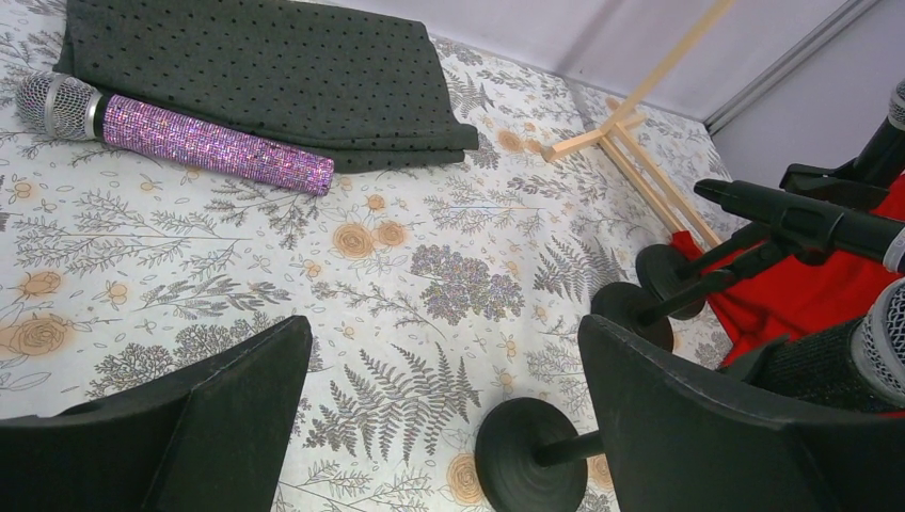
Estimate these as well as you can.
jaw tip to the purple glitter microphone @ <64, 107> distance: 38.0 centimeters.
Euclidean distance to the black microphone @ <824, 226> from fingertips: 36.5 centimeters.
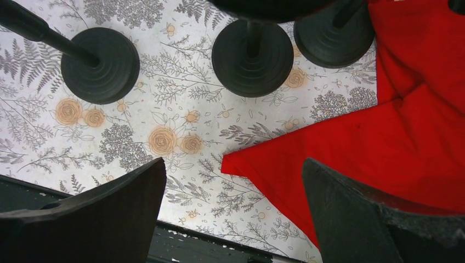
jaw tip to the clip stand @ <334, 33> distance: 26.4 centimeters.
